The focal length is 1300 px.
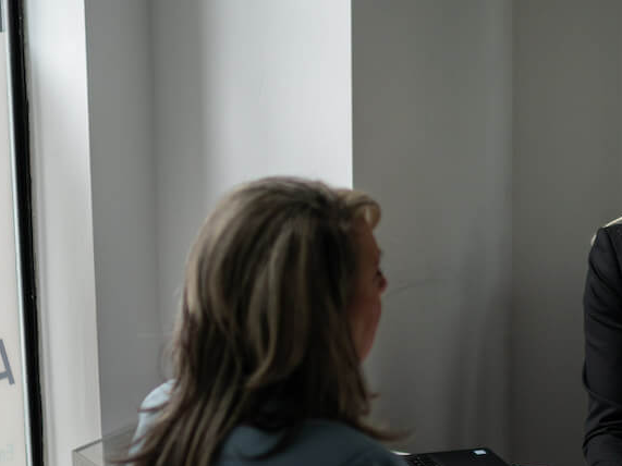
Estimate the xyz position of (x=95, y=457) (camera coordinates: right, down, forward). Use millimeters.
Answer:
(-386, 405, 2363)

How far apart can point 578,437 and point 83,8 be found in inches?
59.0

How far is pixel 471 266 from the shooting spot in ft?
9.43

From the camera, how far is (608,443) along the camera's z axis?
219 cm

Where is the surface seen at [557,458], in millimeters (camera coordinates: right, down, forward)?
(584, 537, 3033)

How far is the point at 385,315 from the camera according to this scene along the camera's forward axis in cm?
257

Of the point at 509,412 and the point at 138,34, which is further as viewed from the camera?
the point at 509,412

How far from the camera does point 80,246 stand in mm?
2426

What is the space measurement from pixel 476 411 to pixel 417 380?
292 millimetres

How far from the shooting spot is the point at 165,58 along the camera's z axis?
256cm

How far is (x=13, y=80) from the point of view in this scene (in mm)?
2433

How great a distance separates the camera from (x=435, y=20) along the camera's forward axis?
2.66m

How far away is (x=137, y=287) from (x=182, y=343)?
1.18 m

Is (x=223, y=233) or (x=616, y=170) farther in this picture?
(x=616, y=170)

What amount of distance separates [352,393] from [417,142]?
132 cm

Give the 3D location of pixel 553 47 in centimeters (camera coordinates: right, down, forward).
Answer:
(55, -42, 294)

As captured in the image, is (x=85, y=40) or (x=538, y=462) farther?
(x=538, y=462)

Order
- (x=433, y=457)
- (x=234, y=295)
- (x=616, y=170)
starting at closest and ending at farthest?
(x=234, y=295) → (x=433, y=457) → (x=616, y=170)

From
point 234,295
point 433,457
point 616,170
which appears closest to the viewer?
point 234,295

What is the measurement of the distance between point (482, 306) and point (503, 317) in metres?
0.13

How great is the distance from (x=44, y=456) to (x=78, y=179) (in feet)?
1.77

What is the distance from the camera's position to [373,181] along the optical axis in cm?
248

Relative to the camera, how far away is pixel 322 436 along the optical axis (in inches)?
51.0
